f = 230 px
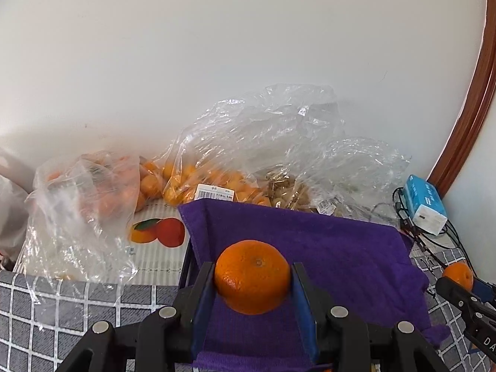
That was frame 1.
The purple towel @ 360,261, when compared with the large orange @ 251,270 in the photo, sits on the right.
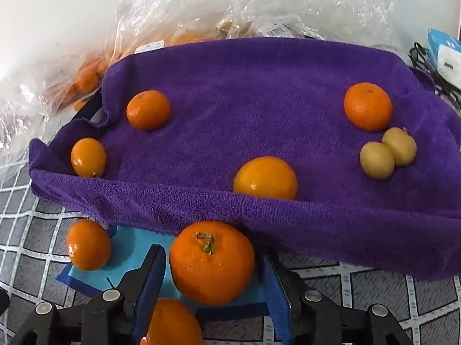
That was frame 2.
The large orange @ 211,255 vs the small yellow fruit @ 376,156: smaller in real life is the small yellow fruit.
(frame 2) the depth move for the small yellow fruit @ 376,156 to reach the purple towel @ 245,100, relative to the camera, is farther
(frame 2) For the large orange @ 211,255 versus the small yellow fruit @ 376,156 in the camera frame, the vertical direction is down.
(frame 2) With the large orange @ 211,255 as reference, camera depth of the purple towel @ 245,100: farther.
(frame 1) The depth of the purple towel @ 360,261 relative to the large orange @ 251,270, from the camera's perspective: farther.
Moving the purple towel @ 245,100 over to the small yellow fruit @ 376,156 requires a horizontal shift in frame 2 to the right.
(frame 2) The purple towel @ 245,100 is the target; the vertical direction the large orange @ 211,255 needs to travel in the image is up.
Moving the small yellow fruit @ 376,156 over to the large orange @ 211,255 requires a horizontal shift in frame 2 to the left.
